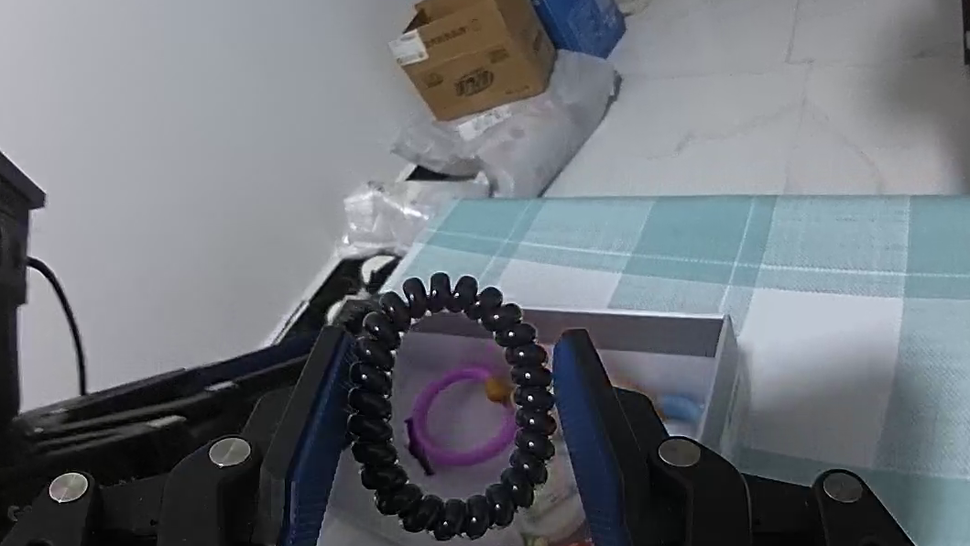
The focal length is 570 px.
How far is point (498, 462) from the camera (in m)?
0.224
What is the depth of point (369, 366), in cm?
11.5
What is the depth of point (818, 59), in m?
0.909
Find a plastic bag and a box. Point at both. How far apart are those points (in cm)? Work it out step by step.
Plastic bag: at (521, 144), depth ≈ 103.2 cm
Box: at (475, 49), depth ≈ 106.5 cm
Difference in the image plane ≈ 20.5 cm
Depth difference = 106.5 − 103.2 = 3.3 cm
Distance = √(difference in the image plane² + depth difference²) = √(20.5² + 3.3²) = 20.8 cm
